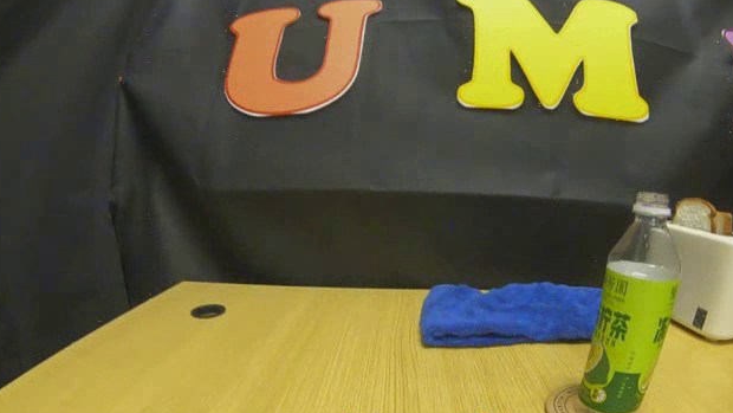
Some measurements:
### Depth reading at the spot at <195, 205>?
0.686 m

### Roughly how much farther back than the wooden table @ <193, 394> is the spot at <572, 359>?
0.047 m

### Distance from camera: which is greater, the spot at <258, 303> or the folded blue towel?
The spot at <258, 303>

### What's the depth to the white toaster?
0.305 m

